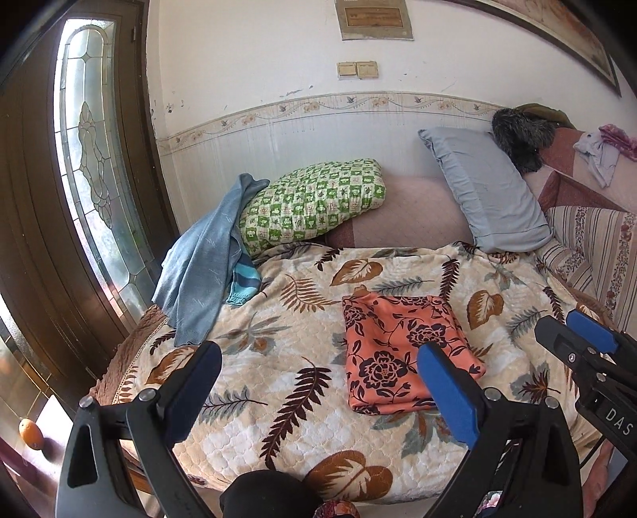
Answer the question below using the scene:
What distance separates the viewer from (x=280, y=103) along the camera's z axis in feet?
2.921

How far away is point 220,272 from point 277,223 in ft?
0.762

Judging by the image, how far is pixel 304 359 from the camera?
460mm

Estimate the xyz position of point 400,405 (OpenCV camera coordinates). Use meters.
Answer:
(0.131, 0.207, 0.329)

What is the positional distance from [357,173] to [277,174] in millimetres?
459

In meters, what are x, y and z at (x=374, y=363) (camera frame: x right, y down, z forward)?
(0.091, 0.143, 0.367)

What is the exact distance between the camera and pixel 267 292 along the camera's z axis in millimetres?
653

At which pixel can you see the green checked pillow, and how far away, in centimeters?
[315, 199], 75.6 centimeters

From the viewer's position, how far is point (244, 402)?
0.370 metres

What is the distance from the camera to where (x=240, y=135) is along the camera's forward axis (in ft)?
3.228

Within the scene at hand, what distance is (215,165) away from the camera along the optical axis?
107.8 cm

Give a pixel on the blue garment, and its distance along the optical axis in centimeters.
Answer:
(207, 259), 68.4 centimeters

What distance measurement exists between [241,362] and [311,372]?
139 millimetres

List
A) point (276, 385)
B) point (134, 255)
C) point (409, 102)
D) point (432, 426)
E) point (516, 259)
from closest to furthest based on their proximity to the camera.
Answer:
point (432, 426) → point (276, 385) → point (516, 259) → point (409, 102) → point (134, 255)

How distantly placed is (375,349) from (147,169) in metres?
1.272

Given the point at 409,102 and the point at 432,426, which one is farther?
the point at 409,102

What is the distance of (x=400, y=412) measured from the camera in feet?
1.075

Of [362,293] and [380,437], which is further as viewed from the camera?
[362,293]

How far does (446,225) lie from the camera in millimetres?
772
